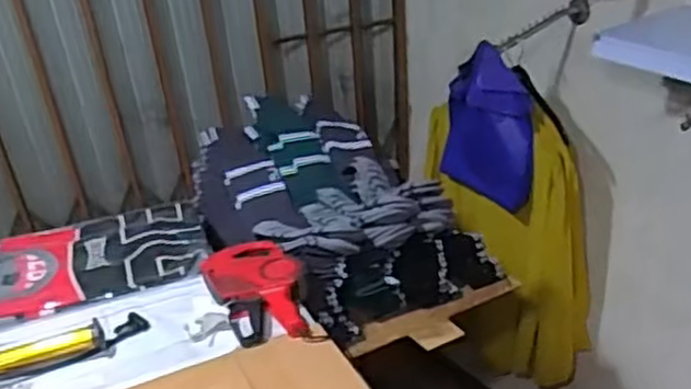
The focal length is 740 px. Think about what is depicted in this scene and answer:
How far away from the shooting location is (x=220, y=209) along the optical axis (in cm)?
142.4

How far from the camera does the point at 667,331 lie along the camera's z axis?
1645 mm

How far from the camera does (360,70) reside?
2.392 m

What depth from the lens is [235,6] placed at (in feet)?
7.168

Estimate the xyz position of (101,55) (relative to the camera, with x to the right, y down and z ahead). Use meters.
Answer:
(-0.617, -0.348, 2.049)

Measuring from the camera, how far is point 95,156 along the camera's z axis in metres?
2.175

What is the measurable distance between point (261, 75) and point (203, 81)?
6.58 inches

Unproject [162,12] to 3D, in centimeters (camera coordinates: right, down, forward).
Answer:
(-47.8, -47.8, 213.1)

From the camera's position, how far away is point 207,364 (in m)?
0.996

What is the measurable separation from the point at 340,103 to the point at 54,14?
810 millimetres

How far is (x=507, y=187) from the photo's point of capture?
1.650 metres

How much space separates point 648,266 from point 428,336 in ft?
2.474

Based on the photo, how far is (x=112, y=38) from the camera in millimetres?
2134

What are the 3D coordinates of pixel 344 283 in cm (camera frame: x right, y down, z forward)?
(0.3, 14.3, 117.3)

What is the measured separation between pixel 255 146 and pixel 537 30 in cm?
77.2

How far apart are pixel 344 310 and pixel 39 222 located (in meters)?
1.286

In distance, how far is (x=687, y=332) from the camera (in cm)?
160.5
